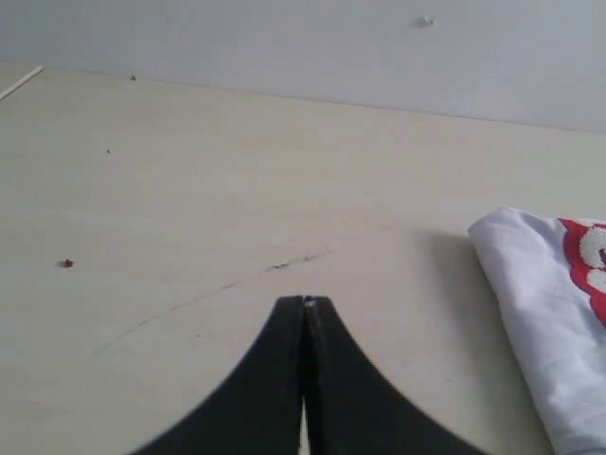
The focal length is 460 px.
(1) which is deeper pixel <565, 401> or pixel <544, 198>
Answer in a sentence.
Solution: In terms of distance to the camera, between pixel <565, 401> and pixel <544, 198> the larger belongs to pixel <544, 198>.
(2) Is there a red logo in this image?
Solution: Yes.
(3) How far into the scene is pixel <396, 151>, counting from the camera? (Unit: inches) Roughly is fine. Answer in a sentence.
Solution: From the lens, pixel <396, 151> is about 22 inches away.
